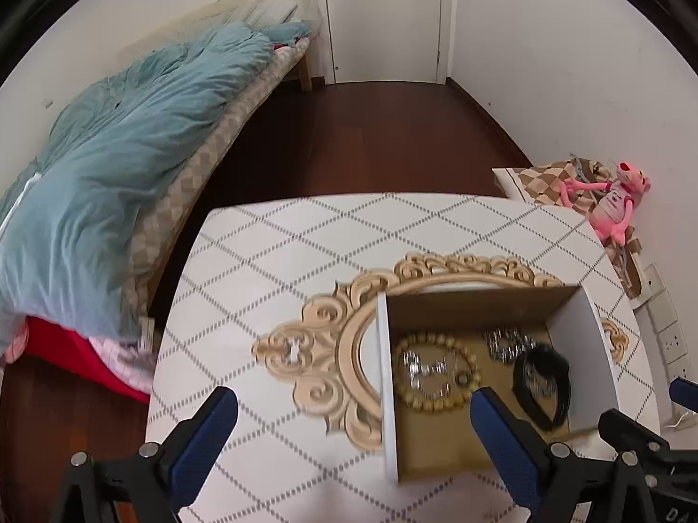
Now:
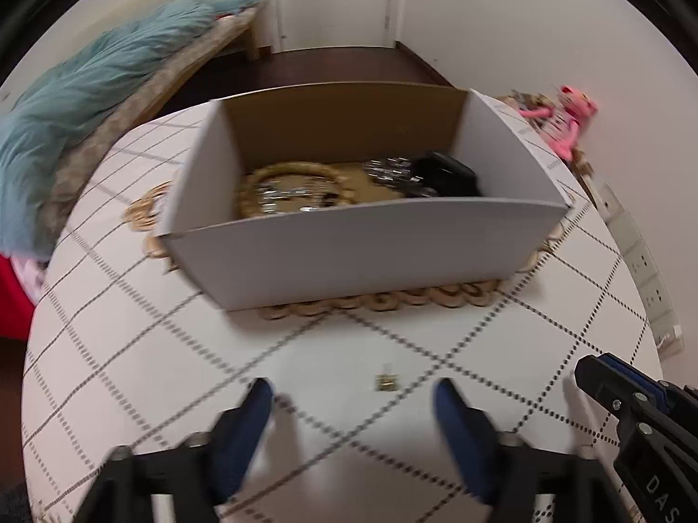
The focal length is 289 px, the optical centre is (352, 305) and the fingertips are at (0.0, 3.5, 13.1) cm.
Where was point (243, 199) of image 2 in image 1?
[394, 375]
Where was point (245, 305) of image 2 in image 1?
[412, 478]
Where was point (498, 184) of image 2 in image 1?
[582, 377]
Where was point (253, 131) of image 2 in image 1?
[407, 314]
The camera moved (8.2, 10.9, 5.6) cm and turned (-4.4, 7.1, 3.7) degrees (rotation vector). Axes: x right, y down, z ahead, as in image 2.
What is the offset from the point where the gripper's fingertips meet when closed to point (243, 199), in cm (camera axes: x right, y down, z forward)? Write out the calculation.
In image 1: (394, 375)
Lens distortion: too large to triangulate
Depth by eye ~ 17.7 cm
Right of the camera ~ -7.4 cm
Down from the camera ~ -7.2 cm
From the fingertips = (right, down, depth) - fingertips = (-7.4, -7.2, 17.7) - (0.0, 3.5, 13.1) = (-7.4, -10.7, 4.6) cm
Between the fingers? no
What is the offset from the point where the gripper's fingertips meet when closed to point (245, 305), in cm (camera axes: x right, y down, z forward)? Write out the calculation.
In image 1: (412, 478)
Lens distortion: too large to triangulate
Depth by eye ~ 14.7 cm
Right of the camera ~ -5.7 cm
Down from the camera ~ 0.0 cm
From the fingertips = (right, down, depth) - fingertips = (-5.7, 0.0, 14.7) - (0.0, 3.5, 13.1) = (-5.7, -3.5, 1.6) cm
Between the fingers? no
